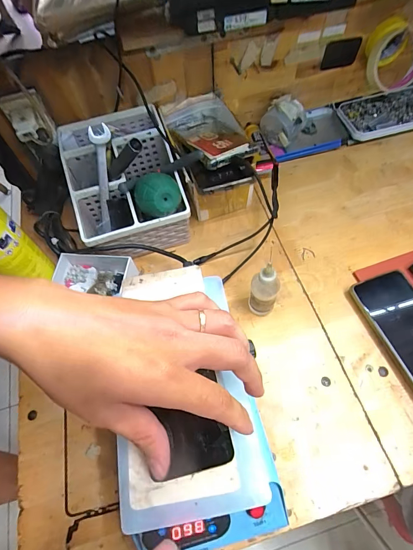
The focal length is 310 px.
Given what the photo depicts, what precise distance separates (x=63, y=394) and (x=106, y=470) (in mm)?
225

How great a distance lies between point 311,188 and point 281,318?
0.230m

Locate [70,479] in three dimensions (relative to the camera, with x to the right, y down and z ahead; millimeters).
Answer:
(-152, 228, 348)

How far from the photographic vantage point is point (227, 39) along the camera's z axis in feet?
1.398

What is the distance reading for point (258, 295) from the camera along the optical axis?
0.381 m

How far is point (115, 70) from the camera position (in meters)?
0.421

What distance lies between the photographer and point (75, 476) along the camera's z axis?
34.9cm

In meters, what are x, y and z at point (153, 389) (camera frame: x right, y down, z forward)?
(-0.030, 0.066, 0.179)

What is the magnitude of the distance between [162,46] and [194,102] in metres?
0.094

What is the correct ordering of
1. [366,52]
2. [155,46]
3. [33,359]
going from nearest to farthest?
[33,359], [155,46], [366,52]

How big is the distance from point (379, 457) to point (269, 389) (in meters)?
0.130

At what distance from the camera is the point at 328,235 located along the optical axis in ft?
1.546

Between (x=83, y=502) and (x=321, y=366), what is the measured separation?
1.012 feet

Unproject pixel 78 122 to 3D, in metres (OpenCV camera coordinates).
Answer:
(-0.191, -0.228, 0.464)

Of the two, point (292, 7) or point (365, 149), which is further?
point (365, 149)

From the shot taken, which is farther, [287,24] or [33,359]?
[287,24]

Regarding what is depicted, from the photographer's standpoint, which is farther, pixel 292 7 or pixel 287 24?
pixel 287 24

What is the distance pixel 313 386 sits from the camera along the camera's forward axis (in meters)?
0.376

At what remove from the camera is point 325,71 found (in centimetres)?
50.5

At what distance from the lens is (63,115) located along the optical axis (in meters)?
0.476

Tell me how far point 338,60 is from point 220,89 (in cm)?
19.2

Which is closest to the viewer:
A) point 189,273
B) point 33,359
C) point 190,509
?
point 33,359

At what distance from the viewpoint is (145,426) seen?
0.205 meters
